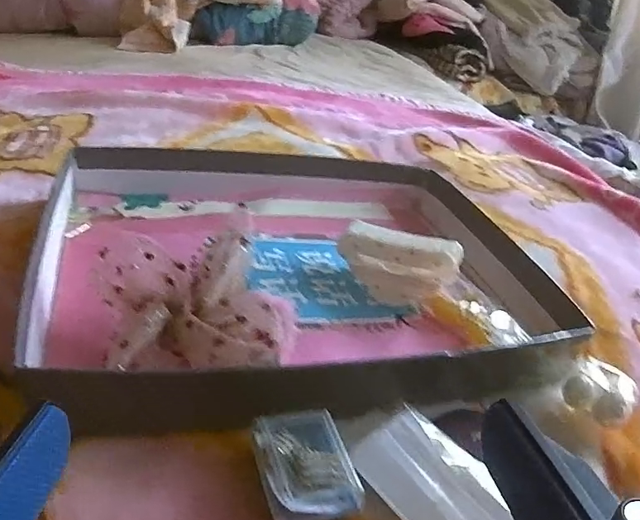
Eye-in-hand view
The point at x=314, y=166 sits 407 mm from the camera.
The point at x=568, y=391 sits 252 mm from the camera.
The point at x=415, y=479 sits 186 mm from the camera.
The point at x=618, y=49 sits 1565 mm from the camera.
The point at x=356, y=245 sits 307 mm from the camera.
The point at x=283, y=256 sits 326 mm from the camera.
